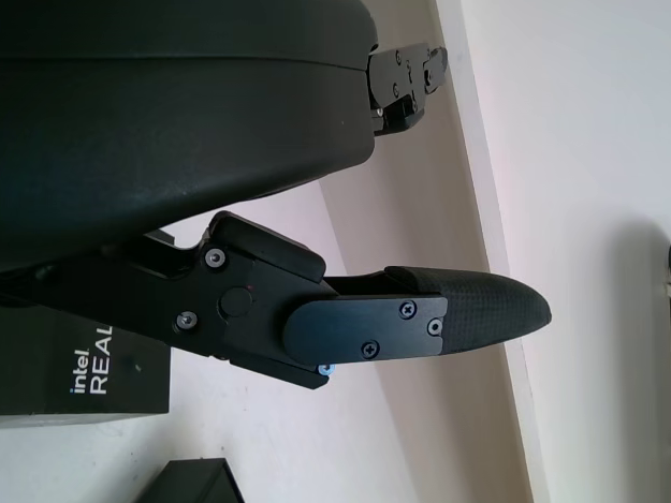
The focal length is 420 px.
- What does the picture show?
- A close-up of a black robot gripper's fingers, with a black Intel box and another dark object on a white surface behind them.
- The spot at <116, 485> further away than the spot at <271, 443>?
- nope
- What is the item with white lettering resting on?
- The black box with white lettering is on a white surface.
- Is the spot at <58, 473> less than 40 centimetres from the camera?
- yep
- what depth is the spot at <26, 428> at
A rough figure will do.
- 16 centimetres
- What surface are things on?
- A plain white surface
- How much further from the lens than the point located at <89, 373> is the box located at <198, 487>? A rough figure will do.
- 5 centimetres
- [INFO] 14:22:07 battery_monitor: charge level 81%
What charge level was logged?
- The logged charge level was 81%.
